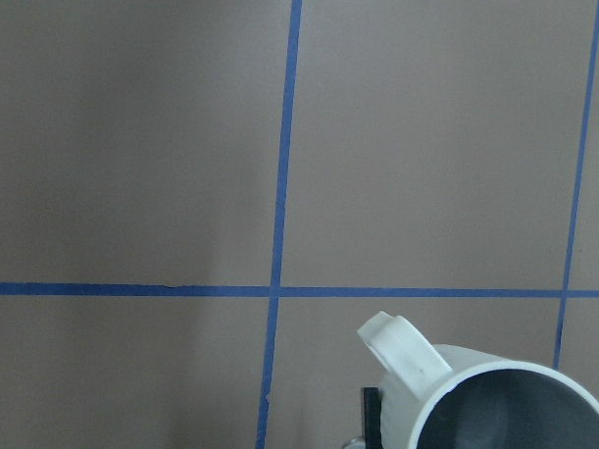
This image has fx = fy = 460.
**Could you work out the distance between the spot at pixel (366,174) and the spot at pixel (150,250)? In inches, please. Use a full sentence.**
Measured in 3D, the distance from the spot at pixel (366,174) to the spot at pixel (150,250) is 8.7 inches.

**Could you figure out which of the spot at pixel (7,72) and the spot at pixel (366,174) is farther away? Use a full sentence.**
Comparing how far the spot at pixel (7,72) and the spot at pixel (366,174) are from the camera, the farther is the spot at pixel (366,174).

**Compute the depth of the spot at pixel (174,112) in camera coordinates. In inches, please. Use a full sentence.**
The spot at pixel (174,112) lies at roughly 15.4 inches from the camera.

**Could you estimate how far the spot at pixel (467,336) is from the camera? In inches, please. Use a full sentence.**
From the lens, the spot at pixel (467,336) is about 20.7 inches away.

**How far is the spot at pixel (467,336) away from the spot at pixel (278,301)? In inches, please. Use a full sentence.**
Measured in 3D, the distance from the spot at pixel (467,336) to the spot at pixel (278,301) is 9.4 inches.

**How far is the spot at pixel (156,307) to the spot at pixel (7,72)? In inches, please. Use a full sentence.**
Taking depth into account, the spot at pixel (156,307) and the spot at pixel (7,72) are 8.6 inches apart.

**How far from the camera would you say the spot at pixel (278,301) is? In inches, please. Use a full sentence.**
The z-distance from the camera to the spot at pixel (278,301) is 17.2 inches.

